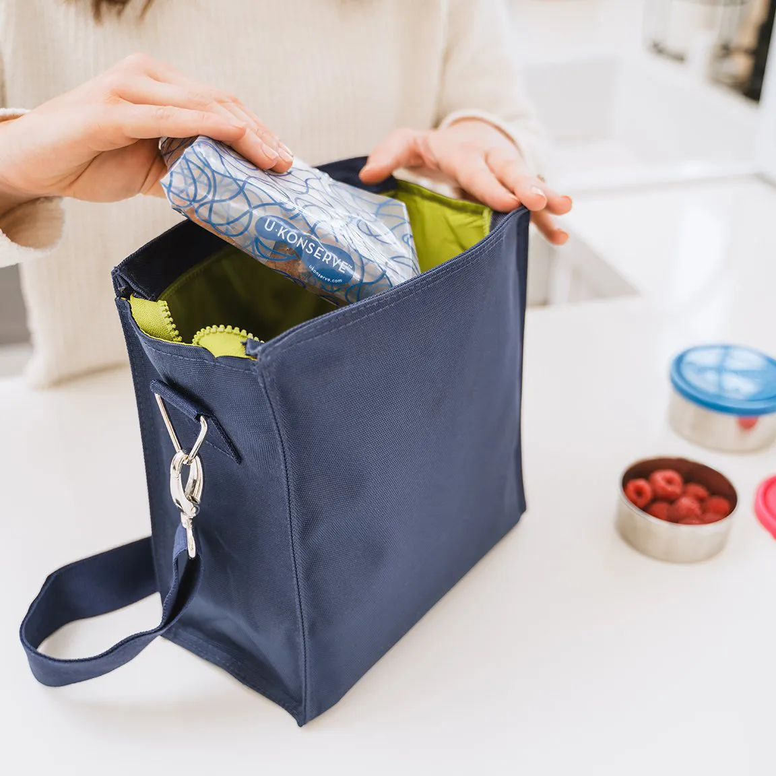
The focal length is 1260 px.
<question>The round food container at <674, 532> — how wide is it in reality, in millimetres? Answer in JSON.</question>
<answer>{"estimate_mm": 86}</answer>
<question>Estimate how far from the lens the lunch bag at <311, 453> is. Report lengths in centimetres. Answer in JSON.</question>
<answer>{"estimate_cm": 74.2}</answer>
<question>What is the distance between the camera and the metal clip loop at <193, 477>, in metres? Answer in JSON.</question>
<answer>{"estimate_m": 0.772}</answer>
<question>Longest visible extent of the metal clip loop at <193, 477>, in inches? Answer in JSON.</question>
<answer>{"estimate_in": 4.0}</answer>
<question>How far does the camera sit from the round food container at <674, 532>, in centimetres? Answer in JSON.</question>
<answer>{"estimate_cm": 91.5}</answer>
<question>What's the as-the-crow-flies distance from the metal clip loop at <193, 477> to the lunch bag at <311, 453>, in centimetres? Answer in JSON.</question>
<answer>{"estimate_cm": 8.1}</answer>
